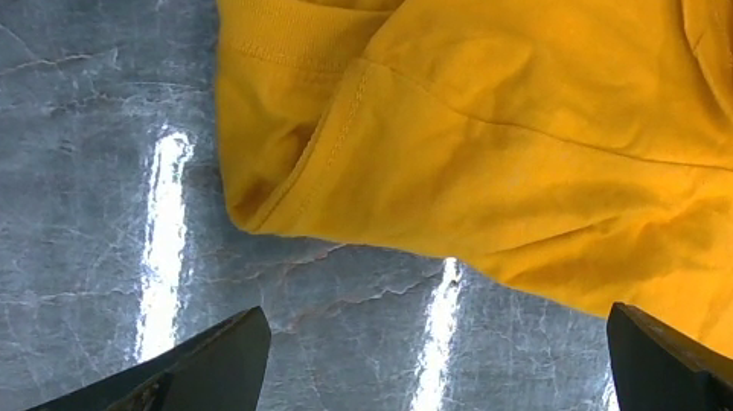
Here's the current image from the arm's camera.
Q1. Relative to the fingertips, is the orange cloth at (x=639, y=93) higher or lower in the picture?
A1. higher

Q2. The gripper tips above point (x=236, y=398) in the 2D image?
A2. yes

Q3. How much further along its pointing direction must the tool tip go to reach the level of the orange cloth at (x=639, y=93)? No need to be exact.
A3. 10 cm

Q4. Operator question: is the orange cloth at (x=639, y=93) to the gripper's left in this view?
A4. no

